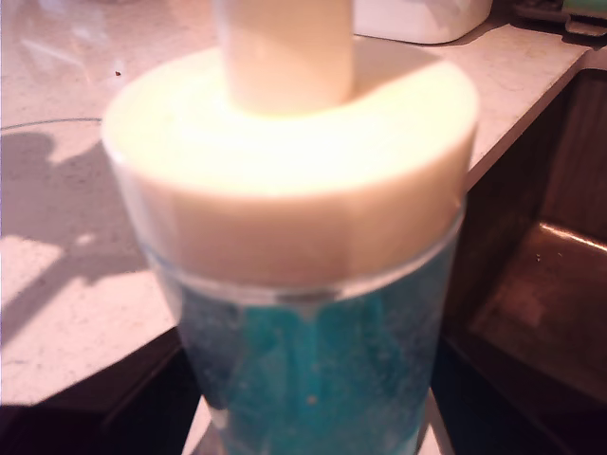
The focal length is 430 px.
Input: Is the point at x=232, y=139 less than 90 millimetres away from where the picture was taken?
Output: yes
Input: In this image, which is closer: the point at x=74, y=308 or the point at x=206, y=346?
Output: the point at x=206, y=346
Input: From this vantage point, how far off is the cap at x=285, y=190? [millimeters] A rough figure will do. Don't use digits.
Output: sixty-one millimetres
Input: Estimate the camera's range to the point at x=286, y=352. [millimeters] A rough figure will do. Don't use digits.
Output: seventy-three millimetres
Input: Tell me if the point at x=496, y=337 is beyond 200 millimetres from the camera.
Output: yes
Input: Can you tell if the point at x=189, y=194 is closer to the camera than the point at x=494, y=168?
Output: yes
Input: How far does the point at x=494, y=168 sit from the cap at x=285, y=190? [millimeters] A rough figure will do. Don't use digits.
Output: three hundred twenty-six millimetres
